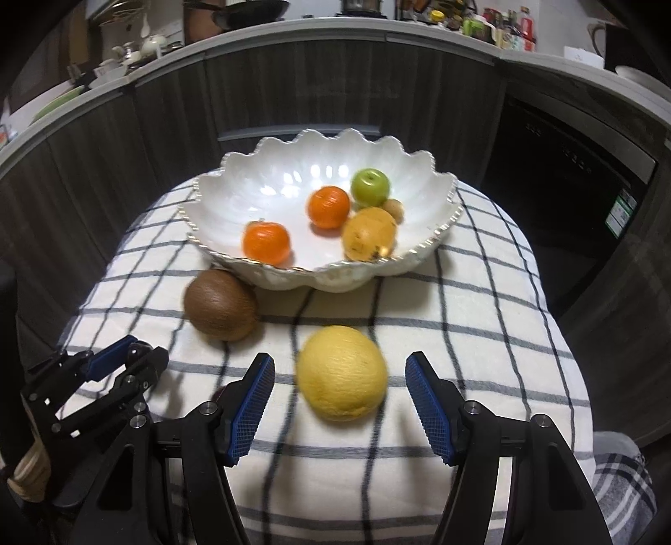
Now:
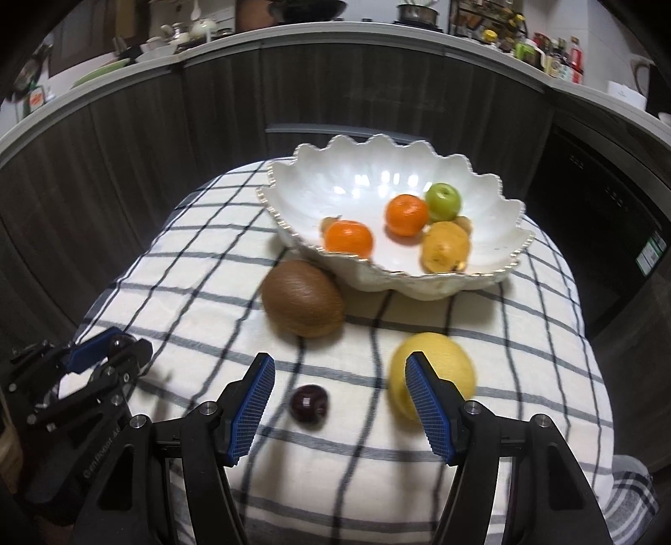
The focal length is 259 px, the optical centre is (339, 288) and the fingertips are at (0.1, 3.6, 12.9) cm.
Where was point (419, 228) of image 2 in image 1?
[343, 218]
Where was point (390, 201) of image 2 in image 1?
[311, 196]
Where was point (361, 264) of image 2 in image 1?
[256, 266]
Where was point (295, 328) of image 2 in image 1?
[214, 333]
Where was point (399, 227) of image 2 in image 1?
[321, 221]
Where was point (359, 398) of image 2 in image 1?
[279, 395]
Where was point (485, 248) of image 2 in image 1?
[418, 229]
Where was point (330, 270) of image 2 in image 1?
[240, 275]
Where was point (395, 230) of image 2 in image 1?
[318, 224]
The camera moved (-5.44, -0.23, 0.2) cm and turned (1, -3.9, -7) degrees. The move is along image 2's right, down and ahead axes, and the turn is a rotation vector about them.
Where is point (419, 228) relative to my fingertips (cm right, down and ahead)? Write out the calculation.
Same point in image 1: (343, 218)
Lens distortion: too large to triangulate
Depth by eye ≈ 25.2 cm
Right of the camera ≈ 8.2 cm
Down from the camera ≈ -6.2 cm
From the fingertips = (right, down, depth) - fingertips = (8.2, -6.2, 25.2) - (0.1, 3.6, 12.9) = (8.1, -9.8, 12.3) cm
Between the fingers? no
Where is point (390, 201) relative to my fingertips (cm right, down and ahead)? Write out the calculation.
Same point in image 1: (311, 196)
Lens distortion: too large to triangulate
Depth by eye ≈ 25.9 cm
Right of the camera ≈ 5.4 cm
Down from the camera ≈ -9.2 cm
From the fingertips = (right, down, depth) - fingertips = (5.4, -9.2, 25.9) - (0.1, 3.6, 12.9) = (5.3, -12.8, 13.0) cm
Between the fingers? no
